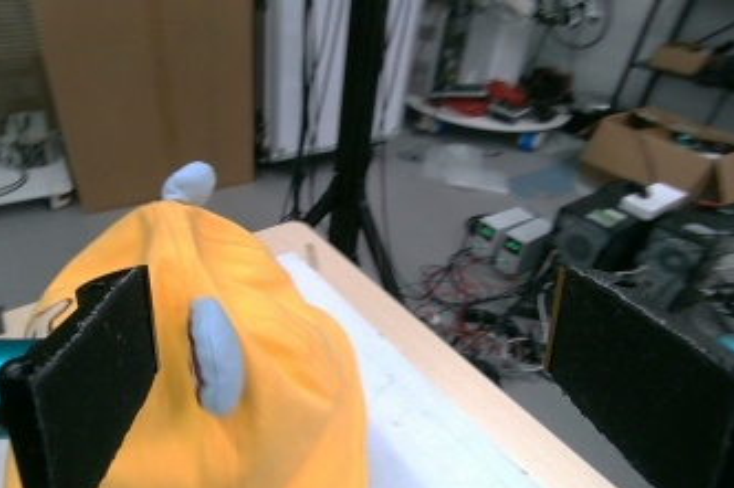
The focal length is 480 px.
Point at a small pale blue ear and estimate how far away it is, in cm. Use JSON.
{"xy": [217, 358], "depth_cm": 16.2}
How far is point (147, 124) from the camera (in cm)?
189.0
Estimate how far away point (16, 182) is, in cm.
196.9
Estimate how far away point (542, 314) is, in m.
1.52
